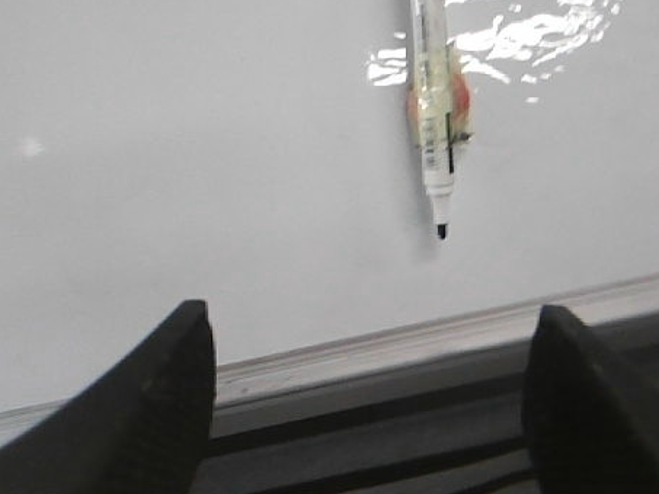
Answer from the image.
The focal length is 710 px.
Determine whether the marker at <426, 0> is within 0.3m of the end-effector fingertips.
Yes
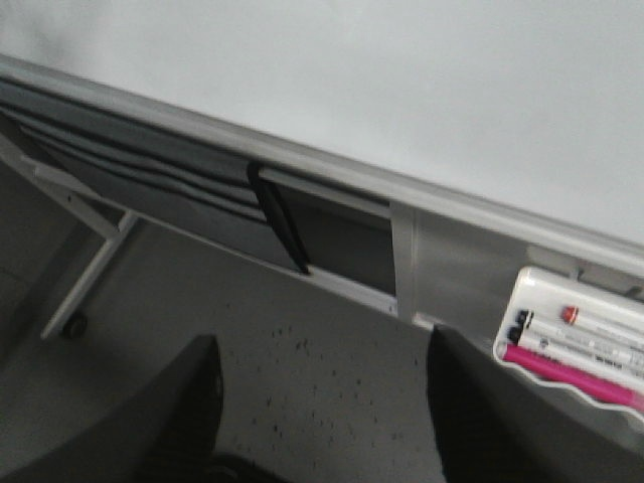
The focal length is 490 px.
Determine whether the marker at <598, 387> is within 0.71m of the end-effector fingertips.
Yes
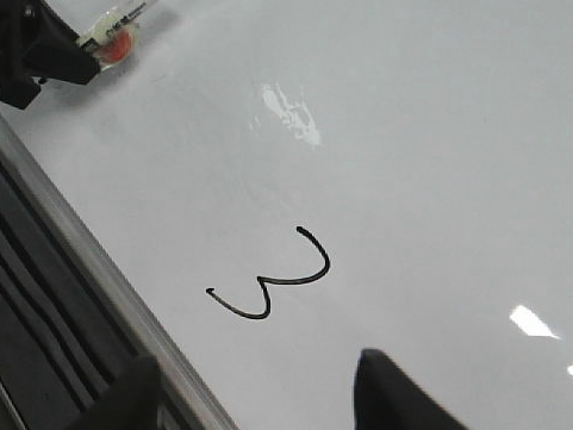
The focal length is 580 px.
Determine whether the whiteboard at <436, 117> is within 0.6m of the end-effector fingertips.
Yes
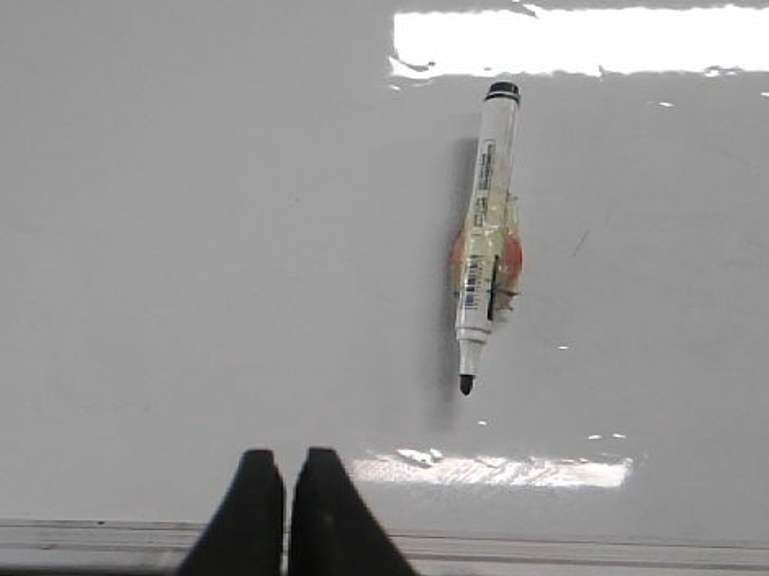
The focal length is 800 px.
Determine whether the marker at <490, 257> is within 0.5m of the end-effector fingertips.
Yes
